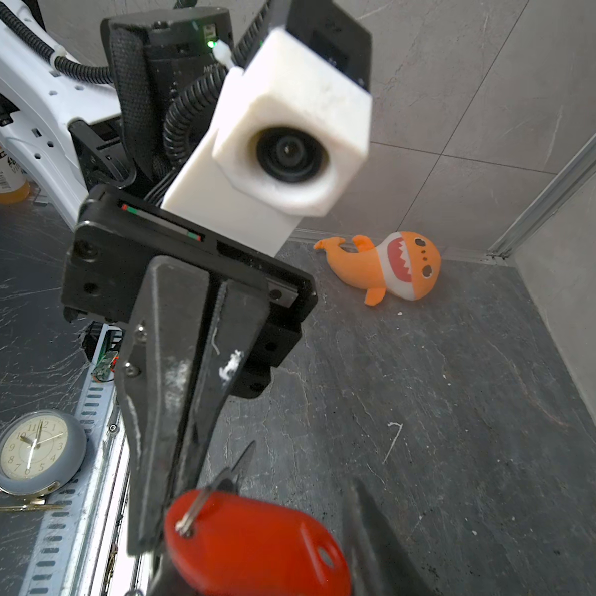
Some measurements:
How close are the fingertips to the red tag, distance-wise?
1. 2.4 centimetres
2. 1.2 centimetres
1
